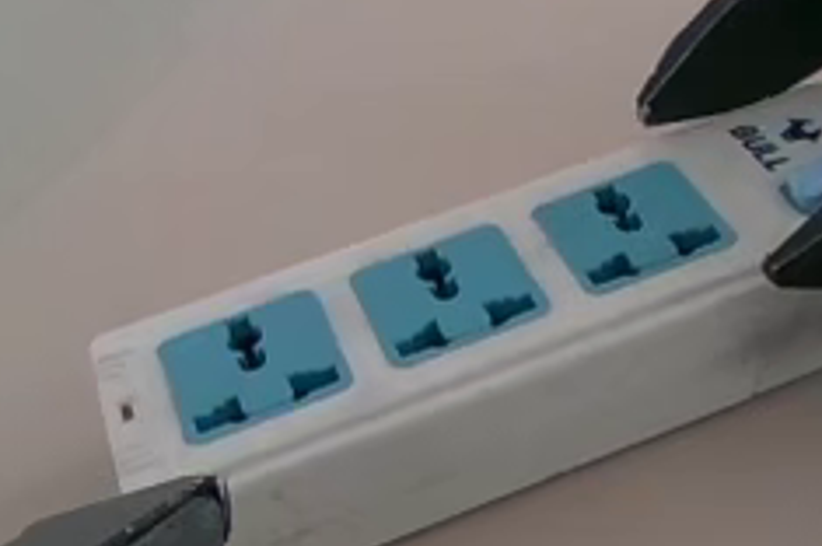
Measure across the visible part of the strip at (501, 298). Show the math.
Physical span ≈ 5.9 cm
Edge pixels: (465, 204), (568, 468)
Span in pixels = √((568 − 465)² + (468 − 204)²) = 283 px
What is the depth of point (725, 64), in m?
0.301
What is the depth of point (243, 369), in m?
0.265
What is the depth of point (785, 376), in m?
0.284
